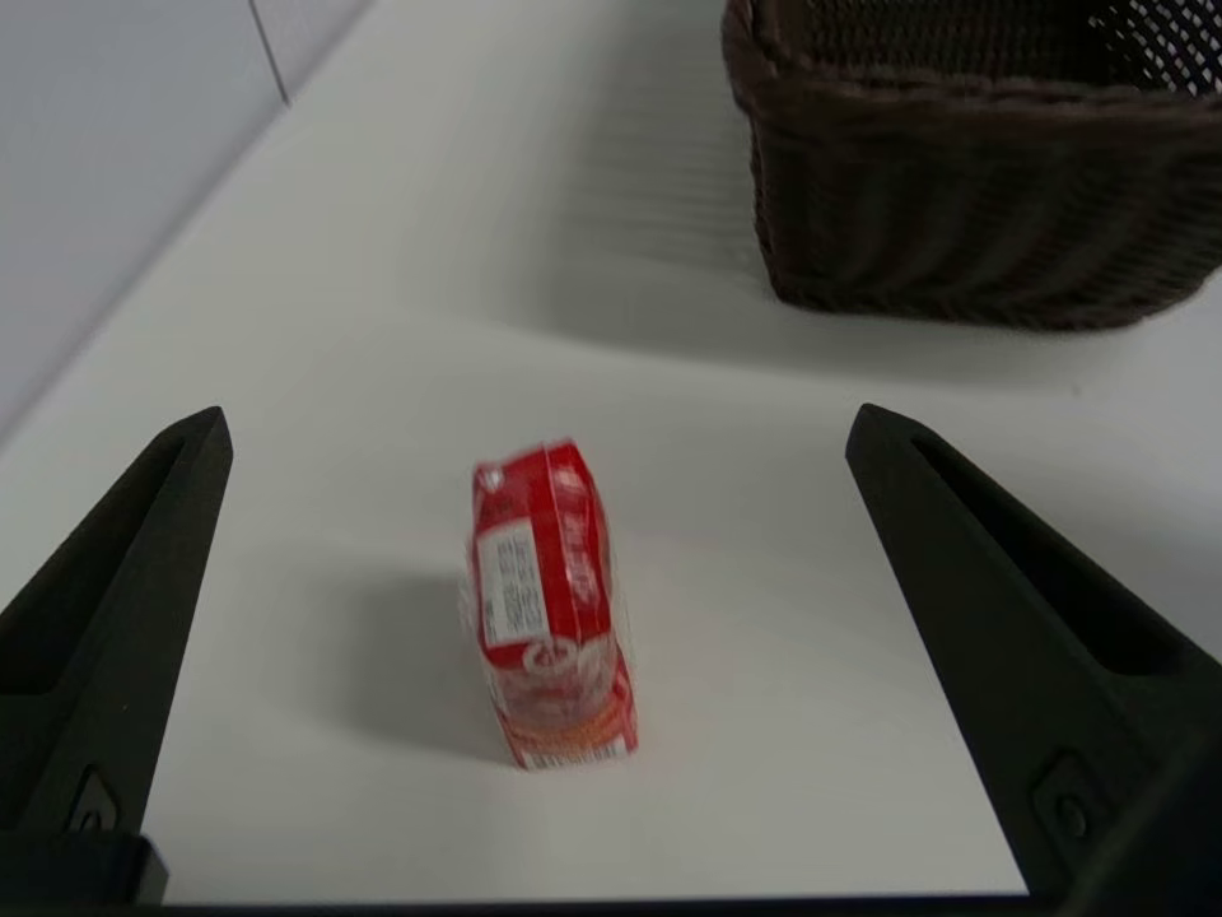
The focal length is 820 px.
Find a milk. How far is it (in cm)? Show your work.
Pixel: (549, 599)
Edges: (473, 617), (613, 595)
Size in the image = sqrt((613 - 473)^2 + (617 - 595)^2) = 142 px
Physical size ≈ 3.0 cm
Distance from the camera = focal length * physical size / size in the image = 820 * 3.0 / 142 = 17.3 cm
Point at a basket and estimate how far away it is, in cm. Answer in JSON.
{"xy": [985, 241], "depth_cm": 25.4}
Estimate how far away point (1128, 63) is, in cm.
36.1
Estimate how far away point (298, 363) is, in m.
0.342
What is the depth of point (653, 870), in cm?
21.5
